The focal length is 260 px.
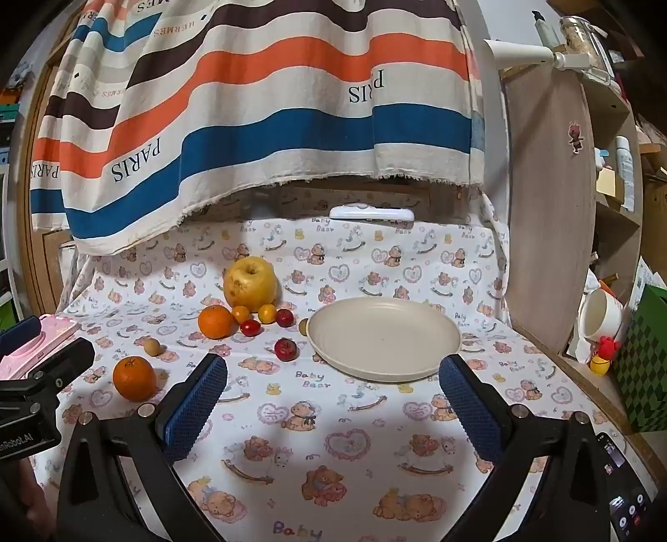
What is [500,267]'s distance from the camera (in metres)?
0.43

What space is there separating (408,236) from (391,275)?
0.07m

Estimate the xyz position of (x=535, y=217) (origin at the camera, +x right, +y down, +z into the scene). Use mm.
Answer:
(347, -110, 329)

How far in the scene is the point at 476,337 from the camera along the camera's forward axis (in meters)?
0.37

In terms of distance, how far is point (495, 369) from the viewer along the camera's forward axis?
0.27 m

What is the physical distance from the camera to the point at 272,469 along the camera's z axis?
0.15 m

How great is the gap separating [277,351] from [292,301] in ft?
0.54

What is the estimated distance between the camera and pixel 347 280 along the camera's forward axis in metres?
0.45

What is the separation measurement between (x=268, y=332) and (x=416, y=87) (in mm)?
424

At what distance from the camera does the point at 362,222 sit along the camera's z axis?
41.6cm

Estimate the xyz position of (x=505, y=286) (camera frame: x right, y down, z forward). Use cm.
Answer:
(32.2, 1.0, 40.2)

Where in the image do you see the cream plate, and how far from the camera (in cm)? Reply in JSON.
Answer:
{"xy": [416, 353], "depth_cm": 29.3}

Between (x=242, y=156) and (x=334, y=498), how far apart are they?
17.16 inches

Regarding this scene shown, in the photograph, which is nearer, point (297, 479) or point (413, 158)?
point (297, 479)

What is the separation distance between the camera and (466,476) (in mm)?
130

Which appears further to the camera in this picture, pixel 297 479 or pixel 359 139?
pixel 359 139

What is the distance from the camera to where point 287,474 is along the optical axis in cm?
14.4
